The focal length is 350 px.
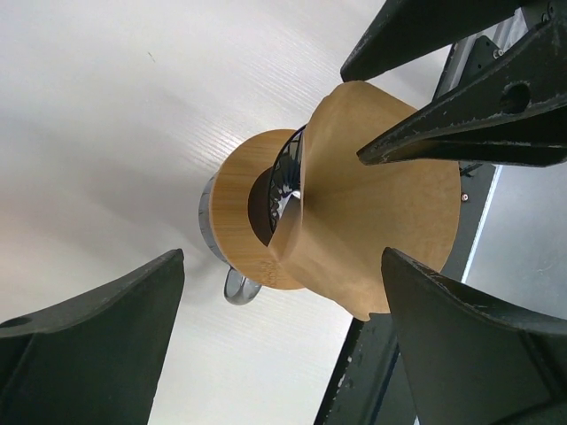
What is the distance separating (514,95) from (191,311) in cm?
30.6

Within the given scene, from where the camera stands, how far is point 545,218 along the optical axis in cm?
52.7

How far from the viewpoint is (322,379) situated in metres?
0.377

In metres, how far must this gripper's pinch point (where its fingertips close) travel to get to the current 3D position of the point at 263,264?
0.100

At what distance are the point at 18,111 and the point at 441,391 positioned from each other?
13.89 inches

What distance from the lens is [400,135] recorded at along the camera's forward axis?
136 mm

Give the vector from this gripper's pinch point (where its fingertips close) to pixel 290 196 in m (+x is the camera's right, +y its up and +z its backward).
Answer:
(0.004, 0.027, -0.016)

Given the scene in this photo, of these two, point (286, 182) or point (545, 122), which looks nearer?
point (545, 122)

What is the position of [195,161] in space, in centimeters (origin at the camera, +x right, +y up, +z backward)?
(-8.9, 5.2, -33.6)

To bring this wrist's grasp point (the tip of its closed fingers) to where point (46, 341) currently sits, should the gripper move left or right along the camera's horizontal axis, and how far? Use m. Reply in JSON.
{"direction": "left", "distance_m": 0.043}

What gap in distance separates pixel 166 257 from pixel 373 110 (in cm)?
11.4

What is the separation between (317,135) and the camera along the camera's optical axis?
16.2 cm

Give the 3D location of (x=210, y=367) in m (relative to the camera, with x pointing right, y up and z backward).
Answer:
(-0.074, -0.147, -0.332)

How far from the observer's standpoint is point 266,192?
0.247 meters

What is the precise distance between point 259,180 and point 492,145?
5.85 inches

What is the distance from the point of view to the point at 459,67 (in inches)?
18.10

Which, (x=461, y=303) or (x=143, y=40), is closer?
(x=461, y=303)

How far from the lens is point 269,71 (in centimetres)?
36.9

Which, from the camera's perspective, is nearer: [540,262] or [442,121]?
[442,121]

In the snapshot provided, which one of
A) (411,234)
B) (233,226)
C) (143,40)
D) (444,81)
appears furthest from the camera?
(444,81)

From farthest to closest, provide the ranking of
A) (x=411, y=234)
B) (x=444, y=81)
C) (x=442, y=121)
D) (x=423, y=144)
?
1. (x=444, y=81)
2. (x=411, y=234)
3. (x=423, y=144)
4. (x=442, y=121)

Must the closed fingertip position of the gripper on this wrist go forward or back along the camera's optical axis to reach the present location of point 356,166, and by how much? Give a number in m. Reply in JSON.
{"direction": "forward", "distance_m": 0.028}

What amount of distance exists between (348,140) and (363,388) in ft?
1.076

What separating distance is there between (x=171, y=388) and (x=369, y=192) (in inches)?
10.48

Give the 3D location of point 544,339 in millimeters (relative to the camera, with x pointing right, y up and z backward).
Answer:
(42, -20, -56)

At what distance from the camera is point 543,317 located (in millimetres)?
77

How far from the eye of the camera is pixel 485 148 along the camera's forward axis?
0.144 m
